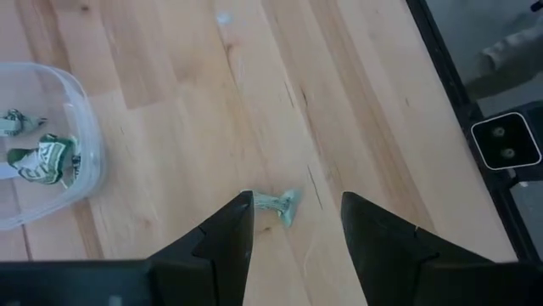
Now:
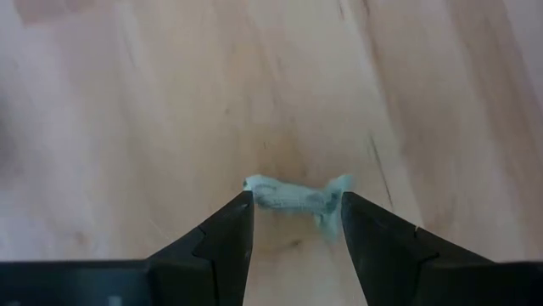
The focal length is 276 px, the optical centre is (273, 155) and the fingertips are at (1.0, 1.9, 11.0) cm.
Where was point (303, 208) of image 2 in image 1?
[271, 207]
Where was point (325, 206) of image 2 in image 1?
[283, 206]
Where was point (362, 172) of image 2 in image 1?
[303, 187]
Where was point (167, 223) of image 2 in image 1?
[195, 216]
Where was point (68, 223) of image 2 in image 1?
[141, 215]
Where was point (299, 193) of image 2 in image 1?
[269, 199]
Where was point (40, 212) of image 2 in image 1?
[127, 207]
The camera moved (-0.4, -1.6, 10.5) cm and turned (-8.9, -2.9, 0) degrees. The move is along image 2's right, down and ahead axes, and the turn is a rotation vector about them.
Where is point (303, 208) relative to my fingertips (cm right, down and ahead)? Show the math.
In image 1: (271, 207)
Lens distortion: small
Without the rotation = (271, 207) rotated by (8.9, 2.9, 0) degrees = (285, 164)
Shift in y = 164 - 208 = -44 px
Pixels from centre = 164 - 155 = 9 px
Depth = (focal length * move down - pixels from centre * move ahead) / shift = (276 * (-1.6) - 9 * 10.5) / (-44) = (-441.6 - 94.5) / (-44) = -536.1 / (-44) = 12.2 cm
Right of the camera = (x - centre x) * depth / focal length = (303 - 273) * 12.2 / 276 = 1.3 cm
Down from the camera = (y - centre y) * depth / focal length = (208 - 155) * 12.2 / 276 = 2.3 cm
Offset = (right, down, depth) - fingertips = (1.3, 2.3, 12.2) - (1.0, 1.9, 11.0) = (0.3, 0.4, 1.2) cm
Between the fingers? maybe
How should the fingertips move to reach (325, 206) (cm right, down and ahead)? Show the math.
In image 1: (283, 206)
Lens distortion: small
Without the rotation = (283, 206) rotated by (8.9, 2.9, 0) degrees = (297, 163)
Shift in y = 163 - 206 = -43 px
Pixels from centre = 163 - 155 = 8 px
Depth = (focal length * move down - pixels from centre * move ahead) / shift = (276 * (-1.6) - 8 * 10.5) / (-43) = (-441.6 - 84) / (-43) = -525.6 / (-43) = 12.2 cm
Right of the camera = (x - centre x) * depth / focal length = (325 - 273) * 12.2 / 276 = 2.3 cm
Down from the camera = (y - centre y) * depth / focal length = (206 - 155) * 12.2 / 276 = 2.3 cm
Offset = (right, down, depth) - fingertips = (2.3, 2.3, 12.2) - (1.0, 1.9, 11.0) = (1.3, 0.4, 1.2) cm
Between the fingers? maybe
